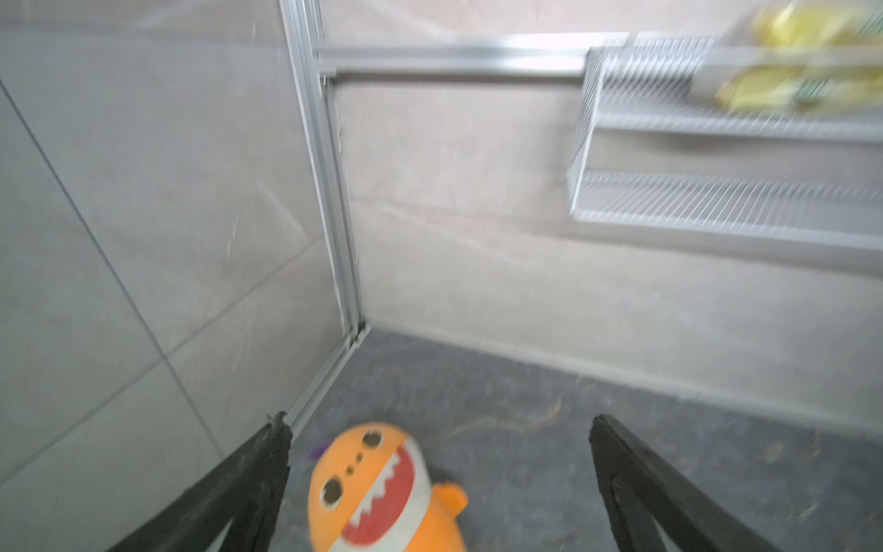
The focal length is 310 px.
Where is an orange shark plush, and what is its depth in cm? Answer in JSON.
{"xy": [375, 507], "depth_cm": 28.4}
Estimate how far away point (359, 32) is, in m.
0.403
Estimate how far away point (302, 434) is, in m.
0.422
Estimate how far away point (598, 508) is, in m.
0.351
